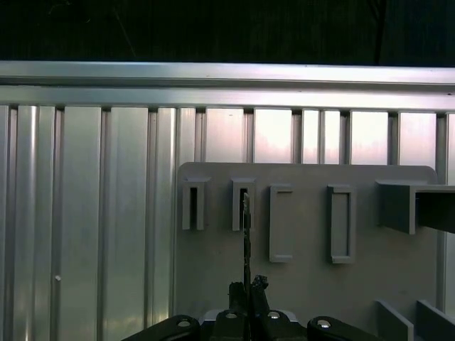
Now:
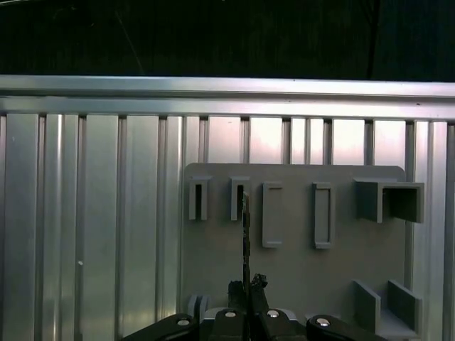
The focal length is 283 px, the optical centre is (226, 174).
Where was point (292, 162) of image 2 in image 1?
[303, 161]
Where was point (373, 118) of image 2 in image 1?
[398, 110]
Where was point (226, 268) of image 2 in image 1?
[226, 286]
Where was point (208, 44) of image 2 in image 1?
[209, 40]
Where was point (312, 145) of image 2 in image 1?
[327, 141]
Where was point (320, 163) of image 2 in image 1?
[337, 162]
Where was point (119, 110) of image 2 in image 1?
[102, 101]
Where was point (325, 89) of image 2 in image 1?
[342, 76]
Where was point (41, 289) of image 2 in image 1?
[11, 309]
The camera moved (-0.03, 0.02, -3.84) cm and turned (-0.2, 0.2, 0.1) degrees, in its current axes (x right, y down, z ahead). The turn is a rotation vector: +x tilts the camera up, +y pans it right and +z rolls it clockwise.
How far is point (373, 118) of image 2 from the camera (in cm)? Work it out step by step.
Match in image 1: (398, 110)
Lens distortion: small
With the camera's turn undone = (398, 110) rotated by (0.2, -0.2, -0.1) degrees = (397, 109)
Disparity in x = 397 - 373 = 24 px
Pixels from centre = 397 - 226 = 171 px
Depth = (focal length * move right - pixels from centre * move ahead) / disparity = (283 * (-0.03) - 171 * (-3.84)) / 24 = (-8.49 - (-656.64)) / 24 = 648.15 / 24 = 27.0 cm
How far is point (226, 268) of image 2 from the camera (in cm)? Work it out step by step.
Match in image 1: (226, 286)
Lens distortion: small
With the camera's turn undone = (226, 286) rotated by (0.2, -0.2, -0.1) degrees = (225, 285)
Disparity in y = 285 - 268 = 17 px
Pixels from centre = 285 - 174 = 111 px
Depth = (focal length * move down - pixels from centre * move ahead) / disparity = (283 * 0.02 - 111 * (-3.84)) / 17 = (5.66 - (-426.24)) / 17 = 431.9 / 17 = 25.4 cm
